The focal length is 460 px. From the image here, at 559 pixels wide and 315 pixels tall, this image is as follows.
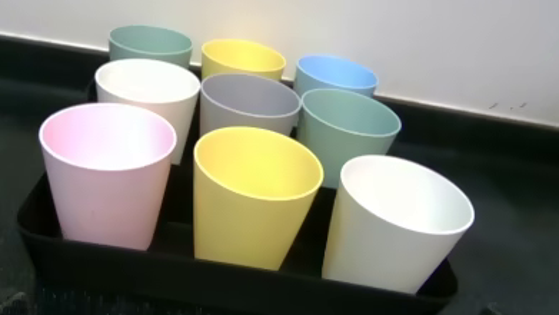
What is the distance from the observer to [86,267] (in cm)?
25.9

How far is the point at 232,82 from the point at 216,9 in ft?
0.474

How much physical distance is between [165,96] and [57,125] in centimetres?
11.0

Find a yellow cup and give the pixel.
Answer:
[253, 194]

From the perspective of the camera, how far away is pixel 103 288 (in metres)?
0.272

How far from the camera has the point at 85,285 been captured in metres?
0.269

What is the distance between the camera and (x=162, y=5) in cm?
48.9

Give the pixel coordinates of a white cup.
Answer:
(395, 222)

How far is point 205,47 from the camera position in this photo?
0.450 metres

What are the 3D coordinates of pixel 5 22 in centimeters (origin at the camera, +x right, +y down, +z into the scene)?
(-29.9, -14.8, 47.9)

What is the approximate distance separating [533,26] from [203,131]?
39.1cm

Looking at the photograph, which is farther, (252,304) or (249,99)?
(249,99)

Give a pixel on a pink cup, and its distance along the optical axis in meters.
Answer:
[109, 171], 0.240 meters

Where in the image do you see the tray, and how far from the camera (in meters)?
[206, 291], 0.276 meters

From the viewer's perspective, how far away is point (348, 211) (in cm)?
27.3

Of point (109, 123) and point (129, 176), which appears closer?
point (129, 176)

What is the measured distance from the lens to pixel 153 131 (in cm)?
30.1

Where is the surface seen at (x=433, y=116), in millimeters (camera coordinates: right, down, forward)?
(176, -46, 560)

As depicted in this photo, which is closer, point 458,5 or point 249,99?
point 249,99

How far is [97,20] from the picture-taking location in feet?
1.605

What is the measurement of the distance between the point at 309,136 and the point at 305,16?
197 millimetres
